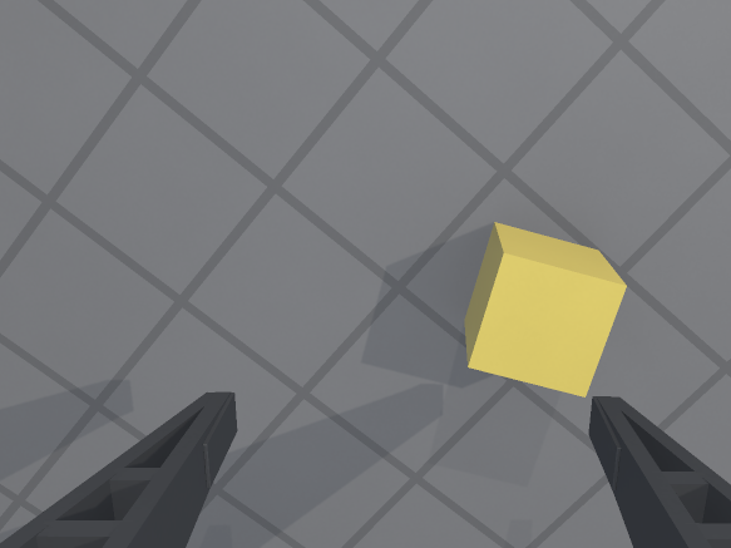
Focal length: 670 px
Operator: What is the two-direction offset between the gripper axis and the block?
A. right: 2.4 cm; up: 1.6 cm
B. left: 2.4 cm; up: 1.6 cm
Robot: A. right: 2.4 cm; up: 1.6 cm
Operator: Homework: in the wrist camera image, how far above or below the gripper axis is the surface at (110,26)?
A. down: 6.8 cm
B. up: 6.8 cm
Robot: B. up: 6.8 cm
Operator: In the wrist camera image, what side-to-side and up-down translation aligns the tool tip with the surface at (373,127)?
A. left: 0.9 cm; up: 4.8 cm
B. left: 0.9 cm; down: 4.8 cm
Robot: A. left: 0.9 cm; up: 4.8 cm
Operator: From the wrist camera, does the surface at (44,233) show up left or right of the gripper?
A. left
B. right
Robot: A. left
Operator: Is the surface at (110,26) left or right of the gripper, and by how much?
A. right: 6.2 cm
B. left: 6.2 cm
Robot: B. left: 6.2 cm
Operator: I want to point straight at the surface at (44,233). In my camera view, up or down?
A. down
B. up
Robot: B. up
